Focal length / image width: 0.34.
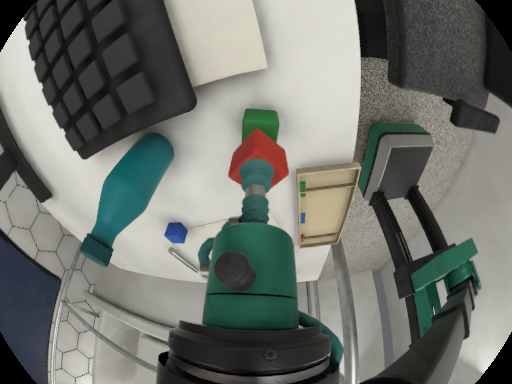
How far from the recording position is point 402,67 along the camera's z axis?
0.247 meters

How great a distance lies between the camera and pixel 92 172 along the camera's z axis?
0.236 metres

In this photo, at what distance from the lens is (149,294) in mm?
879

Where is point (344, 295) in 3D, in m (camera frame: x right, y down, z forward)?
(0.330, 0.386, 0.518)

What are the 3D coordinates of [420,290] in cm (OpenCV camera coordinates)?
(75.8, 45.4, 45.9)

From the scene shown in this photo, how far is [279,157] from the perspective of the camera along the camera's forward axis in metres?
0.128

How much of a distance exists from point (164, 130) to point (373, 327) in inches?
168.44

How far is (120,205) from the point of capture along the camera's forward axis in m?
0.123

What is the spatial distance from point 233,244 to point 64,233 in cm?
312.8

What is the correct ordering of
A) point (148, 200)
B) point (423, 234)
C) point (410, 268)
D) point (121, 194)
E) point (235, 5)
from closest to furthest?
point (235, 5) → point (121, 194) → point (148, 200) → point (410, 268) → point (423, 234)

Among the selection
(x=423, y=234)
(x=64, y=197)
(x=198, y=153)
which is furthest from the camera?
(x=423, y=234)

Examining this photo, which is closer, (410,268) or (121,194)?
(121,194)

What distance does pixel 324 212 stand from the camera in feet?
0.943

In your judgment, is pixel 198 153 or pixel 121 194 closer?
pixel 121 194

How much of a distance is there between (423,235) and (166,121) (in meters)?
3.144

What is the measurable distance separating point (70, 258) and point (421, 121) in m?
4.255

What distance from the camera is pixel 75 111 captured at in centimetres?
10.5

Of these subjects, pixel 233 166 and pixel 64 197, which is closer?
pixel 233 166

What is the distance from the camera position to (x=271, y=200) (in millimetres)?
273

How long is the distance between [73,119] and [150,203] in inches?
8.19

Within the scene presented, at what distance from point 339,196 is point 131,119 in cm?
29.8

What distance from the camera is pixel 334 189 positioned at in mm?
246

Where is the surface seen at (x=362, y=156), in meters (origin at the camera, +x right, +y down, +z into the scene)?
(0.766, -0.255, 1.086)
